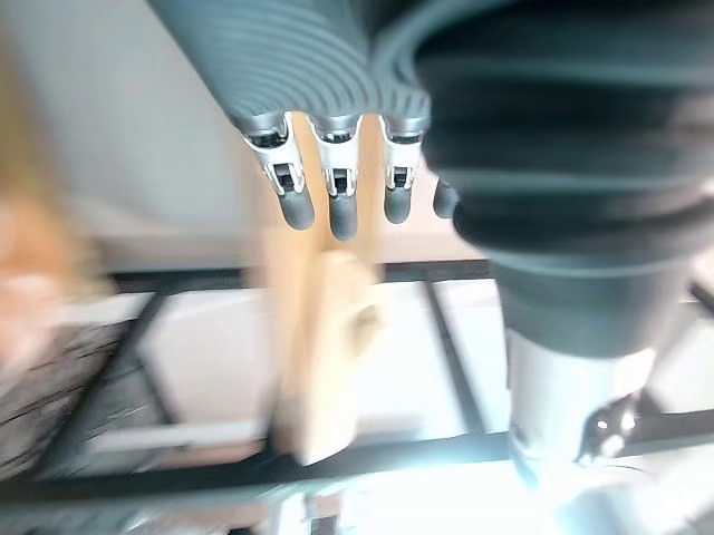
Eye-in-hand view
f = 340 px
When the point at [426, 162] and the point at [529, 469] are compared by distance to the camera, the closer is the point at [426, 162].
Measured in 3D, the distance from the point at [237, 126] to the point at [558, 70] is 8.1 cm.
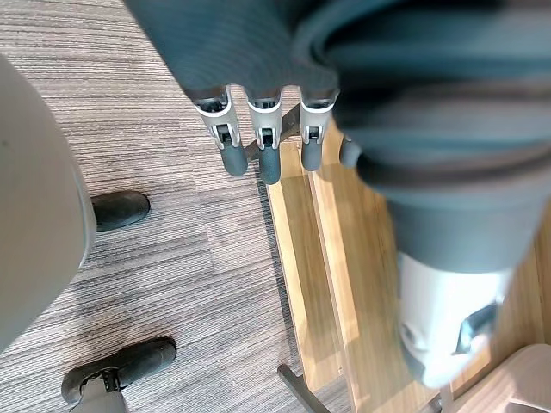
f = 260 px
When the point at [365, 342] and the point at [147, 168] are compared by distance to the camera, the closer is the point at [365, 342].
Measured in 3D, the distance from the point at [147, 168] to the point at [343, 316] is 44.6 cm.
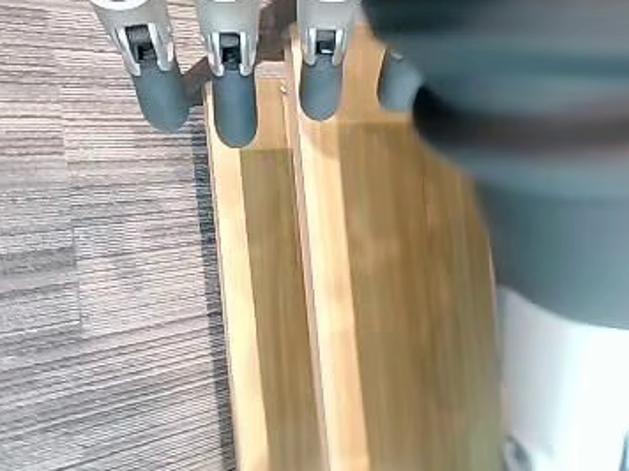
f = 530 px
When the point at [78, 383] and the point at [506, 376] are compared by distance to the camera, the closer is the point at [506, 376].
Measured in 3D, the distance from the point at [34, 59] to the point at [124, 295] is 25.9 cm.
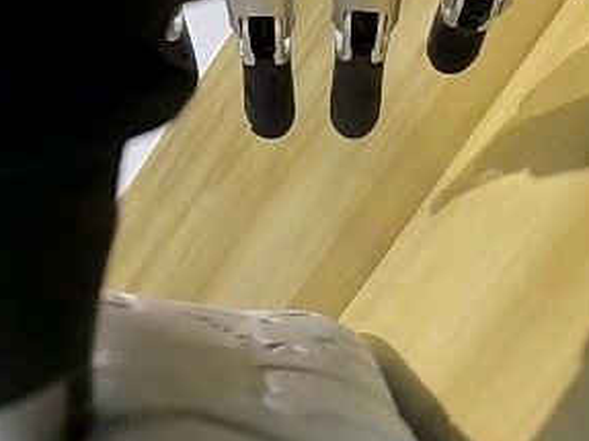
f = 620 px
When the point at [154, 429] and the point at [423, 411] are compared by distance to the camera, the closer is the point at [154, 429].
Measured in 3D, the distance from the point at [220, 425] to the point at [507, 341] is 3.5 cm.
